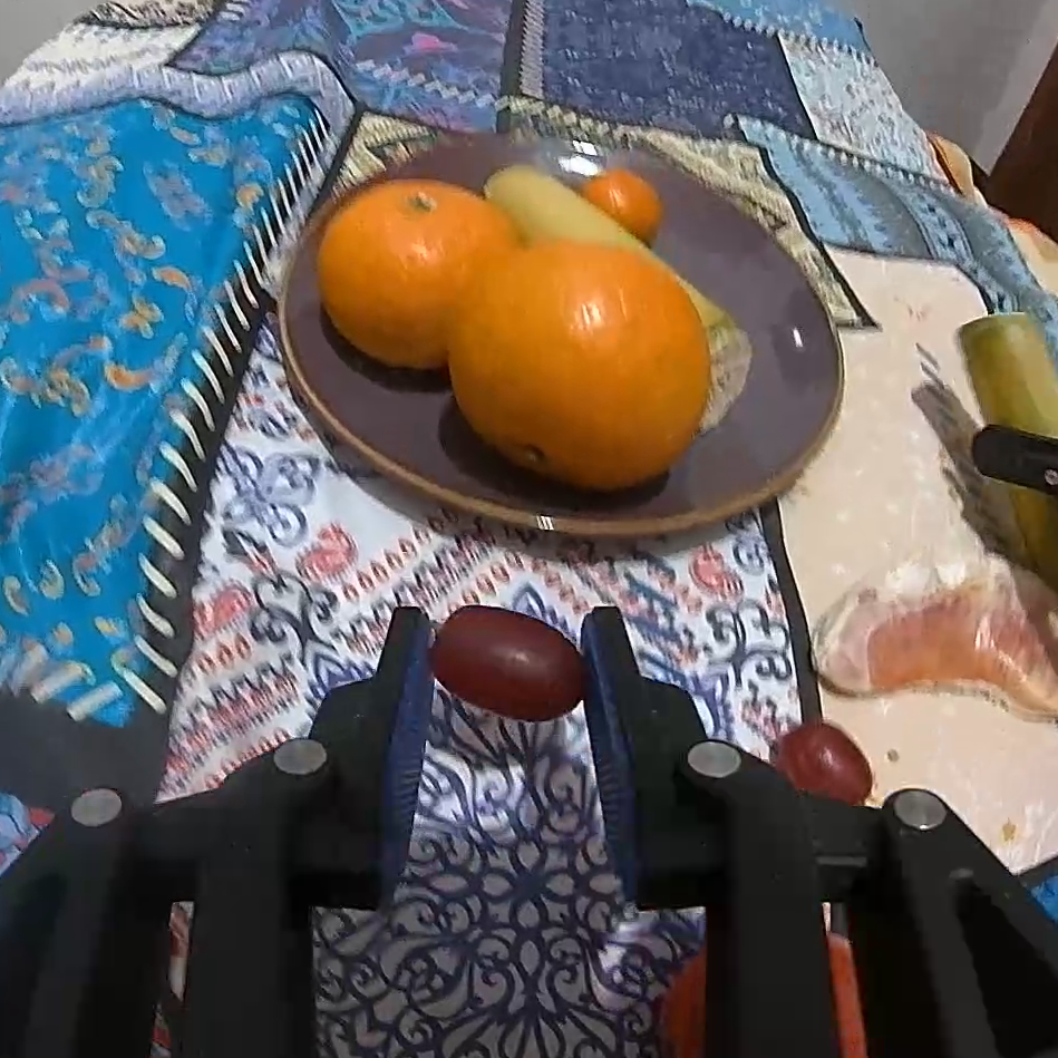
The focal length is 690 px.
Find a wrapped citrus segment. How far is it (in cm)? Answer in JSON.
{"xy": [945, 646], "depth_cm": 16.7}
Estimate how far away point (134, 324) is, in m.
0.191
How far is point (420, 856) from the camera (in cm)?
13.2
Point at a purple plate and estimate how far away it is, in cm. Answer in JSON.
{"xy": [789, 361], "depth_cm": 22.8}
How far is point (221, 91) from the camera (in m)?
0.276
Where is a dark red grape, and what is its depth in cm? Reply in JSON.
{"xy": [507, 665], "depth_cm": 11.3}
